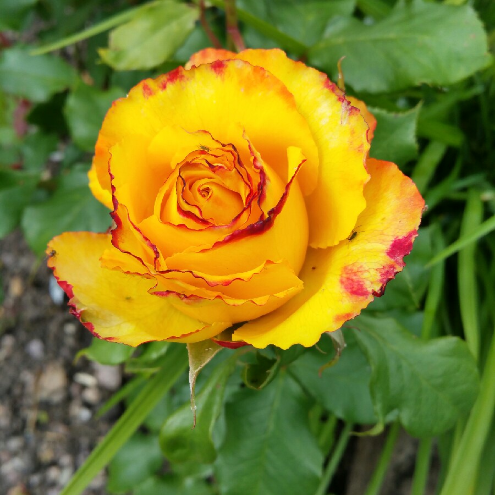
Out of the blade of grass at (470, 273) and the yellow rose, which one is the farther away? Answer in a sentence.
I think the blade of grass.

The yellow rose at (237, 208) from the green leaf at (418, 376), distance? Tell me briefly.
Close to 9 centimeters.

How far away does the green leaf at (418, 376) sit from the point where this was shot? Tell me briefly.
23 centimeters, roughly.

Tell me if the green leaf at (418, 376) is wider than 7 centimeters.
No

Could you tell me the width of the yellow rose? Tell me briefly.
9 centimeters

From where this photo was taken, how far away is the outer petal at (211, 114)? Tell me briefly.
About 19 centimeters.

